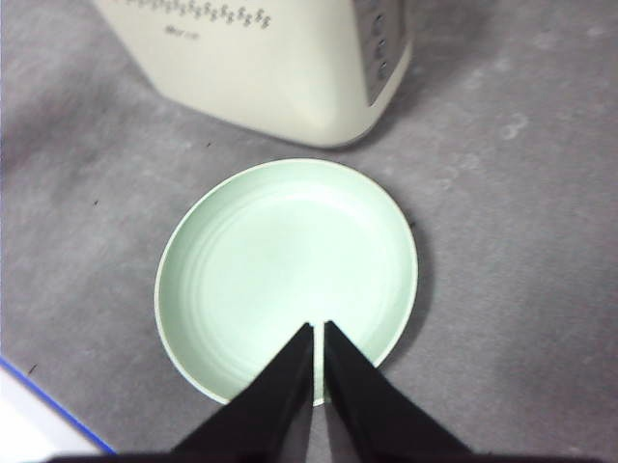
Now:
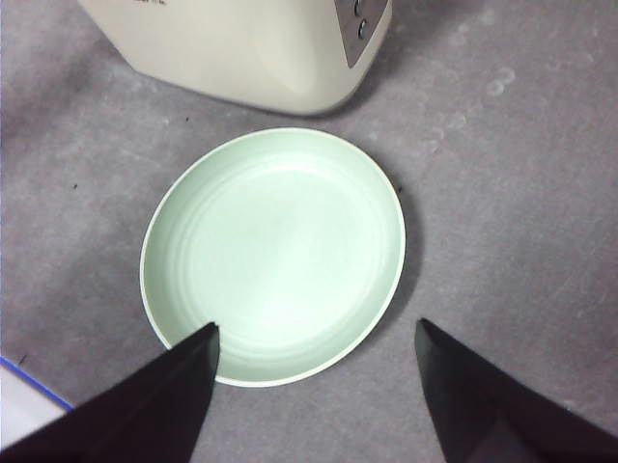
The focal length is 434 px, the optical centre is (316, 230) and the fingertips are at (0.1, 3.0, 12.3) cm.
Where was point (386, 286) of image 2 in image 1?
[396, 321]
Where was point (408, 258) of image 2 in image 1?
[419, 292]
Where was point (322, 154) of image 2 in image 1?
[338, 186]
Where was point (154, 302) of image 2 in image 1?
[167, 320]
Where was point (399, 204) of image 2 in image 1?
[412, 238]
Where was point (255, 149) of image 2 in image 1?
[273, 177]
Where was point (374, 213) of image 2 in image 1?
[386, 246]
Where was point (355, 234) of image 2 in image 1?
[367, 266]
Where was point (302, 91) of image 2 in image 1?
[322, 124]
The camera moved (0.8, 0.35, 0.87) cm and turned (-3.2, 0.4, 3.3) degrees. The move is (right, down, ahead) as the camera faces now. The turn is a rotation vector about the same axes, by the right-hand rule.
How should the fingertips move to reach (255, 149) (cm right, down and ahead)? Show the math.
Same point in image 1: (273, 177)
Lens distortion: small
Corrected for the turn = (273, 177) rotated by (3.2, -0.4, -3.3) degrees = (266, 155)
Shift in x = 266 − 255 = 11 px
Pixels from centre = 266 − 316 = -50 px
Depth = (focal length × move right − pixels from centre × move ahead) ÷ shift = (434 × 0.8 − (-50) × 0.87) ÷ 11 = (347.2 − (-43.5)) ÷ 11 = 390.7 ÷ 11 = 35.5 cm
Right of the camera = (x − centre x) × depth ÷ focal length = (255 − 316) × 35.5 ÷ 434 = -5.0 cm
Down from the camera = (y − centre y) × depth ÷ focal length = (149 − 230) × 35.5 ÷ 434 = -6.6 cm
From the fingertips = (right, down, depth) − fingertips = (-5.0, -6.6, 35.5) − (0.1, 3.0, 12.3) = (-5.1, -9.6, 23.2) cm
Between the fingers? no
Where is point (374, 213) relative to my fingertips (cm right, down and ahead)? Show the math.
Same point in image 1: (386, 246)
Lens distortion: small
Corrected for the turn = (386, 246) rotated by (3.2, -0.4, -3.3) degrees = (383, 218)
Shift in x = 383 − 374 = 9 px, too small to triangulate
Estimated depth ≈ 32.6 cm
Right of the camera = (x − centre x) × depth ÷ focal length = (374 − 316) × 32.6 ÷ 434 = 4.4 cm
Down from the camera = (y − centre y) × depth ÷ focal length = (213 − 230) × 32.6 ÷ 434 = -1.3 cm
From the fingertips = (right, down, depth) − fingertips = (4.4, -1.3, 32.6) − (0.1, 3.0, 12.3) = (4.3, -4.3, 20.3) cm
Between the fingers? no
